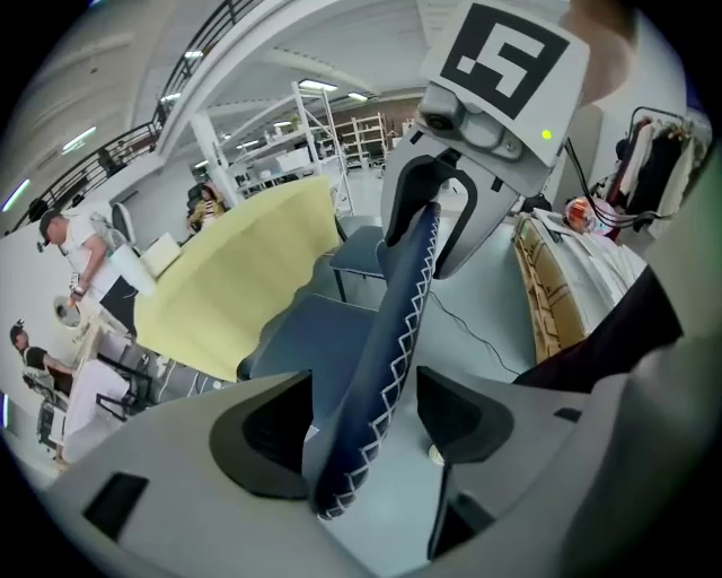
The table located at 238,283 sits 22.4 in from the camera.
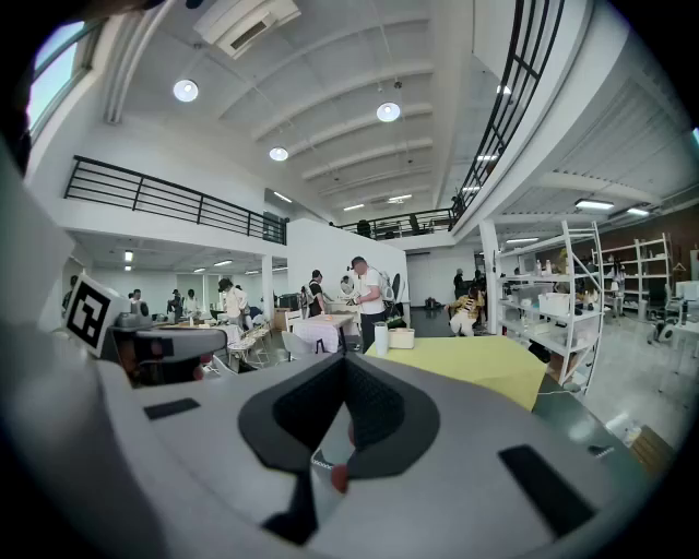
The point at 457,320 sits 98.1 in from the camera.
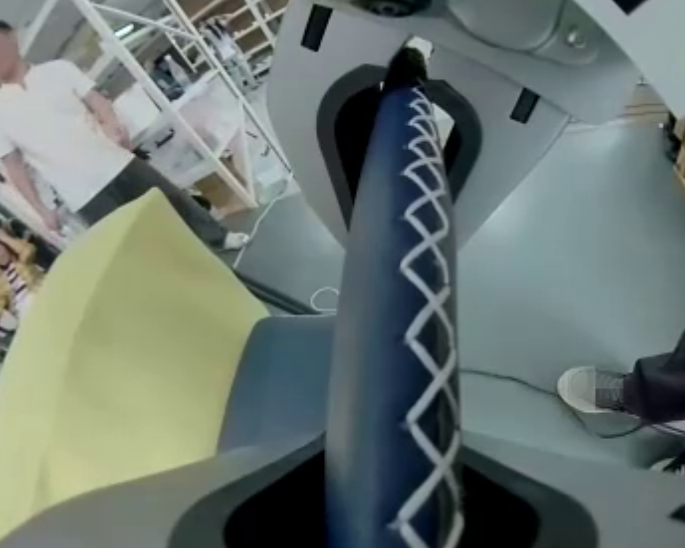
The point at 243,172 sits 75.1 in from the camera.
